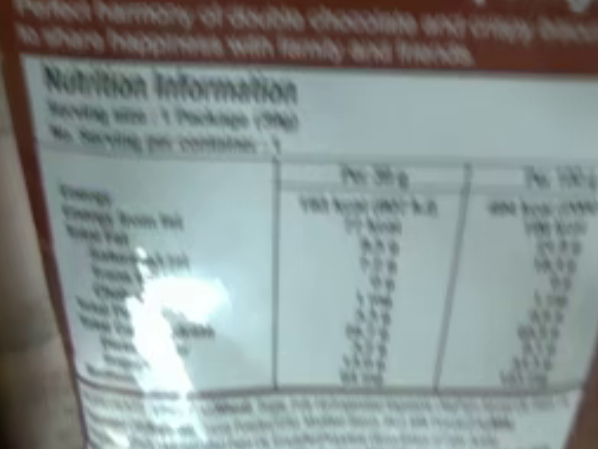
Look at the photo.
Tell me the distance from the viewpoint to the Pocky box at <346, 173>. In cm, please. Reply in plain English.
The depth of the Pocky box at <346, 173> is 8 centimeters.
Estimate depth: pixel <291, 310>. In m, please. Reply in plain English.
Pixel <291, 310> has a depth from the camera of 0.10 meters.
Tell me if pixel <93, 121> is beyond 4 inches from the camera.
No
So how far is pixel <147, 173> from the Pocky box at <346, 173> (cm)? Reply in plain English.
In the real scene, pixel <147, 173> and the Pocky box at <346, 173> are separated by 2 centimeters, point to point.
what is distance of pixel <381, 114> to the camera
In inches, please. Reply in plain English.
Looking through the camera, pixel <381, 114> is about 3 inches away.
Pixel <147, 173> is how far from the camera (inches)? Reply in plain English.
Pixel <147, 173> is at a depth of 3 inches.
